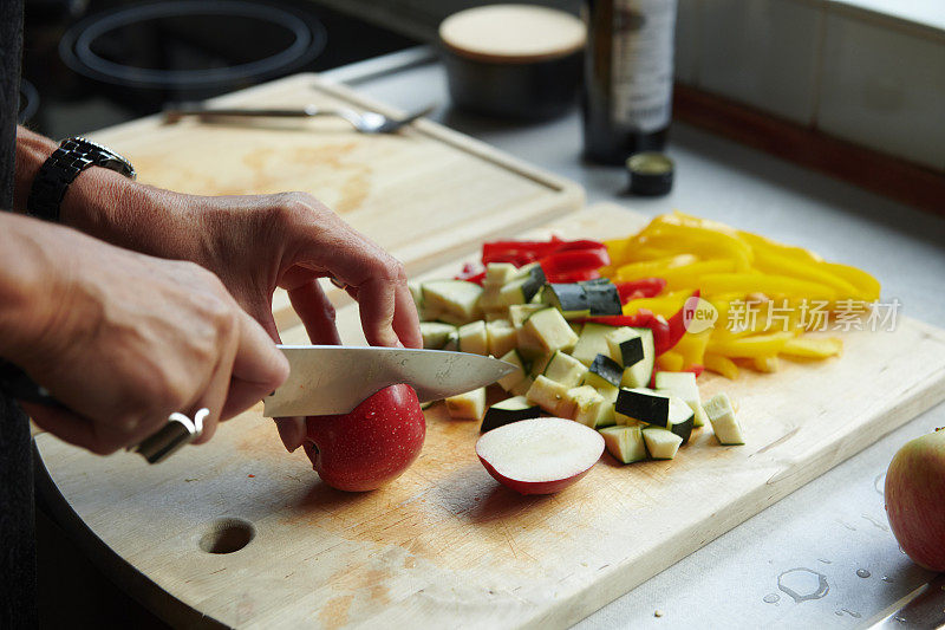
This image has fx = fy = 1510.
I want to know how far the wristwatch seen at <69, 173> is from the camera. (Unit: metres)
I'd say 0.94m.
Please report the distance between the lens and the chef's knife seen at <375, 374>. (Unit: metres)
Estimated at 0.92m.
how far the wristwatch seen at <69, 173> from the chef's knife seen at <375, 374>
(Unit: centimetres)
~23cm
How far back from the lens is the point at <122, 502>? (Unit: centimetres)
That's 93cm.
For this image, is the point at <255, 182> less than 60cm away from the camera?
Nope
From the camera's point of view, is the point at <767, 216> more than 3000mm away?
Nope
